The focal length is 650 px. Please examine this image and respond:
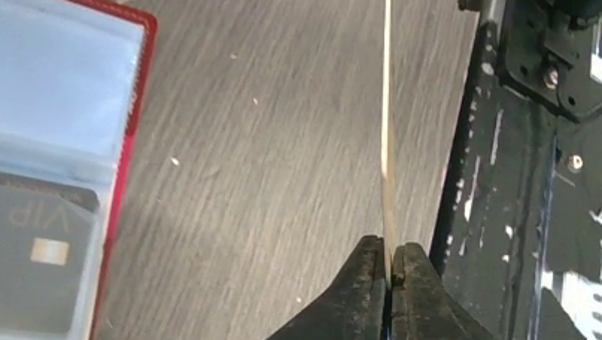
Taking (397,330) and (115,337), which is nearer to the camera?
(397,330)

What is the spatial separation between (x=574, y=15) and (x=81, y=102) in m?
0.310

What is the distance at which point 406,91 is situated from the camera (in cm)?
34.6

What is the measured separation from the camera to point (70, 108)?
10.13 inches

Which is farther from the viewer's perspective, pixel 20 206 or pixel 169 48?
pixel 169 48

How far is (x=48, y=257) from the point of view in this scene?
0.235 m

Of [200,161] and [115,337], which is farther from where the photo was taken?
[200,161]

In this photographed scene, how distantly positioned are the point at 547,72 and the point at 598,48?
0.073 m

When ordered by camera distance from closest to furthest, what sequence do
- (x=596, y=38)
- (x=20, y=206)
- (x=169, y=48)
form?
(x=20, y=206), (x=169, y=48), (x=596, y=38)

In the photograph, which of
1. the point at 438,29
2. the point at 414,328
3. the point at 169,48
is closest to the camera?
the point at 414,328

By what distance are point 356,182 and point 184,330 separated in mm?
107

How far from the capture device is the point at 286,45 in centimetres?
32.3

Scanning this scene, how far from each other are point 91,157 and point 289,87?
101 mm

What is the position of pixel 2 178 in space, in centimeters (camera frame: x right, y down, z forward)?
(-10.2, 0.3, 23.9)

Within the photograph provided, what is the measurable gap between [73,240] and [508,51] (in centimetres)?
26.7

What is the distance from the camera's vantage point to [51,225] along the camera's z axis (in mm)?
239

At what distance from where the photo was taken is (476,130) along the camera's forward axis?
14.11 inches

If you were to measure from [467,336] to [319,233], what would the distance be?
0.209 meters

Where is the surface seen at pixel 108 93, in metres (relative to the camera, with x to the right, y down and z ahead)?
(-0.074, -0.030, 0.265)

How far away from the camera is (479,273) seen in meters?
0.322

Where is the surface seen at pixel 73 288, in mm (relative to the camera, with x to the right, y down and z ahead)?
(-77, 41, 234)

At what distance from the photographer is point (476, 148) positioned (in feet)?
1.159

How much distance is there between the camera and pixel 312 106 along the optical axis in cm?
31.7
